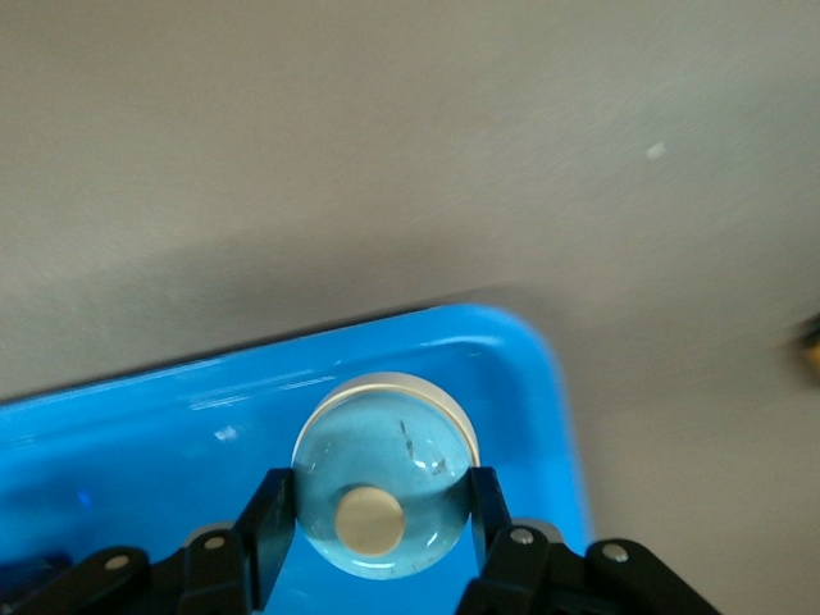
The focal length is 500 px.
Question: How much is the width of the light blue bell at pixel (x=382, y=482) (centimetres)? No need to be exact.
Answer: ~5 cm

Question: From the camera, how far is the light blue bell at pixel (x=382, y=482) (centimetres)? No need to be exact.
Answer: ~14 cm

